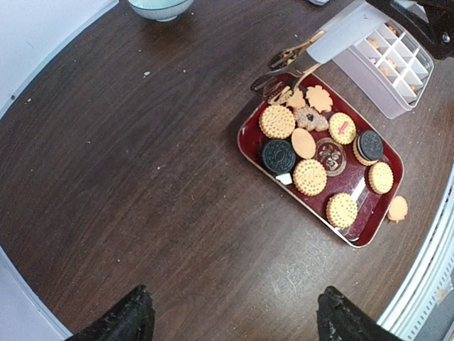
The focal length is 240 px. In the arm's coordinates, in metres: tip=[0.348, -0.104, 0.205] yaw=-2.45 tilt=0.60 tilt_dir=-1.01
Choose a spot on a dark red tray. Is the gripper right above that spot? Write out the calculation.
Dark red tray: at (374, 205)
Spot straight below the gripper: (220, 247)
Offset right in the image ≈ 0.230 m
Offset up in the image ≈ 0.050 m
Image right, in the arm's axes = (cos(yaw), sin(yaw)) = (cos(-2.45), sin(-2.45)) = (-0.770, -0.638)
Image up, in the arm's axes = (-sin(yaw), cos(yaw)) = (0.638, -0.770)
Move = offset right × image right + offset up × image up = 0.230 × (-0.770, -0.638) + 0.050 × (0.638, -0.770) = (-0.145, -0.185) m
Goal = tip + move = (0.348, -0.104) + (-0.145, -0.185) = (0.203, -0.289) m
Distance to move = √((-0.145)² + (-0.185)²) = 0.235 m
Lined up (within 0.02 m)? 0.235 ≥ 0.02, so no
